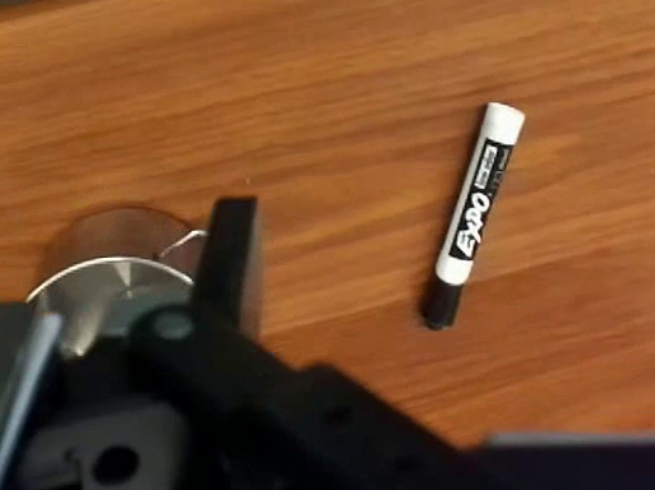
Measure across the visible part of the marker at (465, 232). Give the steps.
True span ≈ 12.6 cm
Edge pixels: (434, 329), (507, 105)
Apparent span = √((507 - 434)² + (329 - 105)²) = 236 px
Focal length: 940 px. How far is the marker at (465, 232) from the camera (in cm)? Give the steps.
Distance from the camera = focal length × true span / apparent span = 940 × 12.6 / 236 = 50.2 cm
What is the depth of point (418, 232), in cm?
48.6
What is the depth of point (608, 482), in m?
0.090
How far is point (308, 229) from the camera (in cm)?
47.8
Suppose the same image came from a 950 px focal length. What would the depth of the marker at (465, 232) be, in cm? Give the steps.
Distance from the camera = focal length × true span / apparent span = 950 × 12.6 / 236 = 50.7 cm
